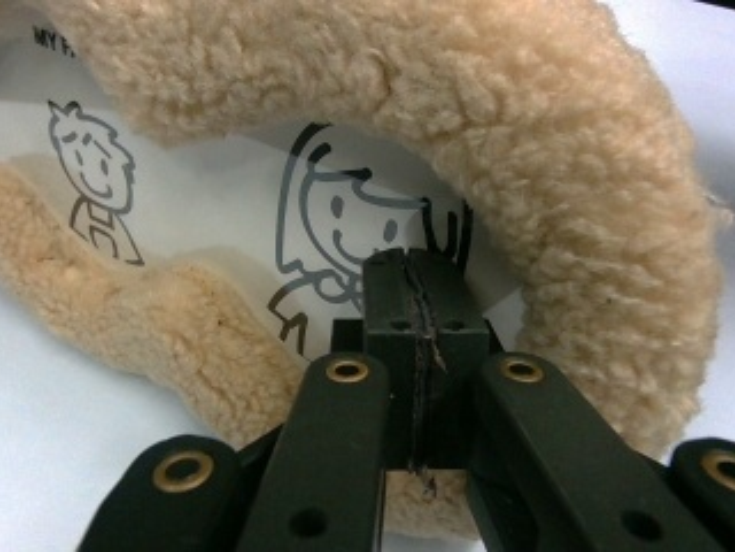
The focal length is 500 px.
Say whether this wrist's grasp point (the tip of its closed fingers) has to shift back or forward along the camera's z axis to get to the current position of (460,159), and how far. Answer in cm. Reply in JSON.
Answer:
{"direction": "back", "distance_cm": 2.9}

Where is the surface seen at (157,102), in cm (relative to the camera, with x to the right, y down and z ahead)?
(-4.0, -3.3, 9.4)

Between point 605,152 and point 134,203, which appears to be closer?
point 605,152

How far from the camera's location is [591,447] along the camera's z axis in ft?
0.197

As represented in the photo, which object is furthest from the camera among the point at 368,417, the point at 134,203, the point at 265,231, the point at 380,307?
the point at 134,203

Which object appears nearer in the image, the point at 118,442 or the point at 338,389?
the point at 338,389

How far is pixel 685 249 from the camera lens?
7.7 centimetres

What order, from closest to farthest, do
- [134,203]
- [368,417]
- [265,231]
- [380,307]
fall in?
[368,417] → [380,307] → [265,231] → [134,203]

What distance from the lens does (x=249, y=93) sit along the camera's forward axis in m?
0.089

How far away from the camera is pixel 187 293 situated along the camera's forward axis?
0.140 metres

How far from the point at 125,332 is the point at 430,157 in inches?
4.28

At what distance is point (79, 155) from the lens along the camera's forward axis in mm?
155

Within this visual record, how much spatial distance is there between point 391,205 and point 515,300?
0.103ft

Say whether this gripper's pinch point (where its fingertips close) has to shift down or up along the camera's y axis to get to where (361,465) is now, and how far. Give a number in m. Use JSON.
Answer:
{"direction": "down", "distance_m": 0.020}

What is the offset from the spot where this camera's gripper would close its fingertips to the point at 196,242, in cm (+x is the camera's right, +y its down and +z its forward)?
(-5.8, -1.2, 3.3)

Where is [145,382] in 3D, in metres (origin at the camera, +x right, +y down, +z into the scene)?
(-0.072, 0.035, 0.161)

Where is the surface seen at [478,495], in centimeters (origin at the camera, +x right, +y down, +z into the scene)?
(1.8, 3.5, 7.9)

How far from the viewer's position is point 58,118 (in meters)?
0.152

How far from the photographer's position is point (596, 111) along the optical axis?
74 mm

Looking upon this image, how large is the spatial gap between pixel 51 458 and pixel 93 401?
0.064 feet

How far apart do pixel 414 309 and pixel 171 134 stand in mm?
59

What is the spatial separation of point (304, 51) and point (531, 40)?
0.036m

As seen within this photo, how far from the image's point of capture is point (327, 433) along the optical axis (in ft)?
0.204

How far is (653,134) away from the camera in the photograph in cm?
7.5

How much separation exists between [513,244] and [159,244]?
11.3 cm

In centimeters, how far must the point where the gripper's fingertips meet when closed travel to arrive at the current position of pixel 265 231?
4.0

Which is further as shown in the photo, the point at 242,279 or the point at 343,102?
the point at 242,279
